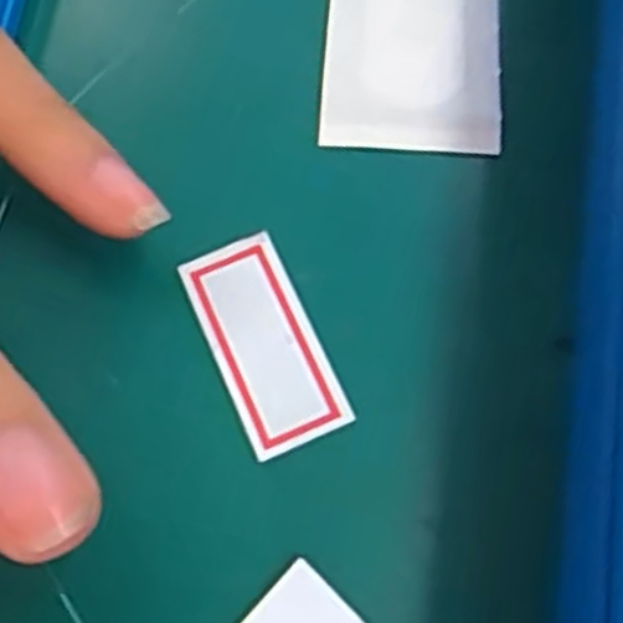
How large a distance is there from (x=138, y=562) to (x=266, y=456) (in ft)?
0.073

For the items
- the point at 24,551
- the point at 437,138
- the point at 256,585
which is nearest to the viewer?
the point at 24,551

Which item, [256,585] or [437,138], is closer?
[256,585]

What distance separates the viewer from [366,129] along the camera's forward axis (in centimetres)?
15.7

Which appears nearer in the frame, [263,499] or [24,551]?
[24,551]

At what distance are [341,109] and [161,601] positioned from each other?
81 millimetres

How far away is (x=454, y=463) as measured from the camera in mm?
138

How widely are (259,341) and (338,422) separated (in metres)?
0.017

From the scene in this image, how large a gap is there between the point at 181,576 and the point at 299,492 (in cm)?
1.9

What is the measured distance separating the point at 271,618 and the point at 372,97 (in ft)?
0.276

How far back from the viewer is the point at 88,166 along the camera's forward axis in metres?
0.135

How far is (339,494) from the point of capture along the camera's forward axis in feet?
0.444

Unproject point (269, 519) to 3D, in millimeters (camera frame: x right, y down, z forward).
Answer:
(-6, 28, 133)

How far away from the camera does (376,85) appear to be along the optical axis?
0.530ft

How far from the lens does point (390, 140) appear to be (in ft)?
0.516

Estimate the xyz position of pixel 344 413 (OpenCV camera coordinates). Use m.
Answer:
(0.005, 0.015, 0.140)

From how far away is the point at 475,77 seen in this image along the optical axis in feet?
0.532

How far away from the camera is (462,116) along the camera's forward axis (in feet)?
0.521

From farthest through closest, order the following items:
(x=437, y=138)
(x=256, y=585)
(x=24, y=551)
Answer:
(x=437, y=138)
(x=256, y=585)
(x=24, y=551)

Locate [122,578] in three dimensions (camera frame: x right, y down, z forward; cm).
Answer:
(-2.5, 3.6, 13.3)

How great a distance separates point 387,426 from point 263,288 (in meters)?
0.029

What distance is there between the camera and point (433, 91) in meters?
0.160
